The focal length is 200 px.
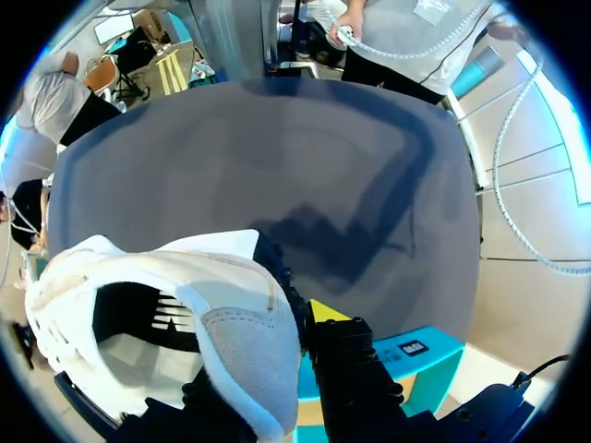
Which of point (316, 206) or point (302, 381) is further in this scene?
point (316, 206)

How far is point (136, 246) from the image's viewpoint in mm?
340

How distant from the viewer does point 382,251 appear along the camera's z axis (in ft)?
1.218

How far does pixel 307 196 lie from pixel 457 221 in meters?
0.420

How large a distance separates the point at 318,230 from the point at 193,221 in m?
0.247

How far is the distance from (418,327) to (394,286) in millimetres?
152

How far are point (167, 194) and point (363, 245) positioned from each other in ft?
1.389

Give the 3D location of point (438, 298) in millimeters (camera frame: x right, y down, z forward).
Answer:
(368, 185, 372)

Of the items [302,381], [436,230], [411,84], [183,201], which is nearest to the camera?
[302,381]

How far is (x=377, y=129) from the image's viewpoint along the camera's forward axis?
0.392m

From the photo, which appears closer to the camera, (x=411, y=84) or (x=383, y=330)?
(x=383, y=330)

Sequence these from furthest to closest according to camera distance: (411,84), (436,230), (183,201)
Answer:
(411,84)
(436,230)
(183,201)

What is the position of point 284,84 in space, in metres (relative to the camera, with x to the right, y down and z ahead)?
(-0.022, -0.347, 0.387)

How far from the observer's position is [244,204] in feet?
1.188

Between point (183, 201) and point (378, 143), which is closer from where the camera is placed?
point (183, 201)

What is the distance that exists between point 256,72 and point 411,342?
3.512 ft

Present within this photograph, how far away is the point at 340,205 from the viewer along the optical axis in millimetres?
373

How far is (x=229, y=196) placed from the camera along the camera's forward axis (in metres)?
0.361

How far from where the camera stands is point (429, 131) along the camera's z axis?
406 millimetres

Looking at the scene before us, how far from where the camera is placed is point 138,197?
1.142 ft

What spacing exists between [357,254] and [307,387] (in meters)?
0.265

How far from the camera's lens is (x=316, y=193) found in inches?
14.63

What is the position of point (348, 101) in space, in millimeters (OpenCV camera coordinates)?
(134, -305, 394)
